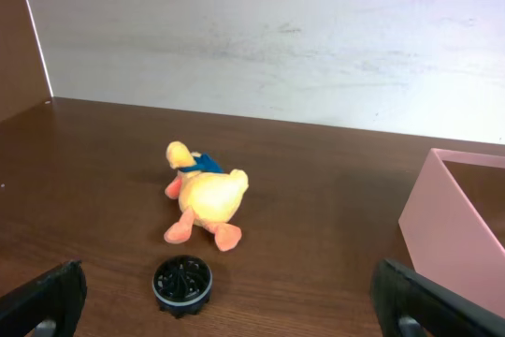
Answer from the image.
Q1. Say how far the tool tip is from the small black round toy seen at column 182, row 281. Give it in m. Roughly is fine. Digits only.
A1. 0.18

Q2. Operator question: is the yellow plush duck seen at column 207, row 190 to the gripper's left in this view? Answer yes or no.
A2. yes

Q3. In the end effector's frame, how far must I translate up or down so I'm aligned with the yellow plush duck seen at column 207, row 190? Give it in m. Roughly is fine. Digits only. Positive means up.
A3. -0.09

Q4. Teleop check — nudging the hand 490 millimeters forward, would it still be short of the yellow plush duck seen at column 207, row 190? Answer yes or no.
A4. no

